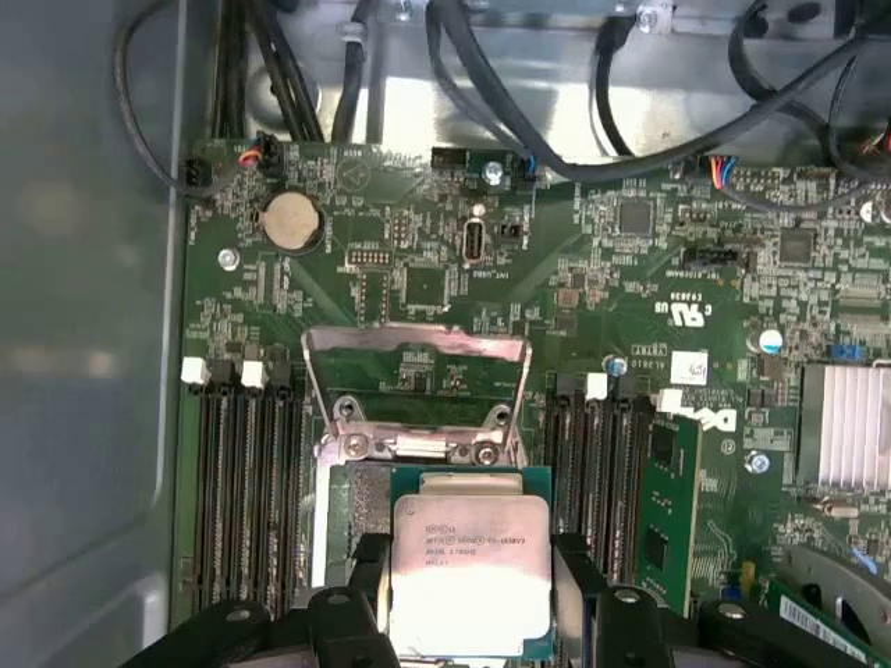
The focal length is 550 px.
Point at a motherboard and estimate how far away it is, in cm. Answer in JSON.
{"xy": [698, 327], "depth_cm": 19.8}
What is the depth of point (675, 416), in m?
0.175
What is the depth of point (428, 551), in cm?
14.9
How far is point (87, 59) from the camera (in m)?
0.148
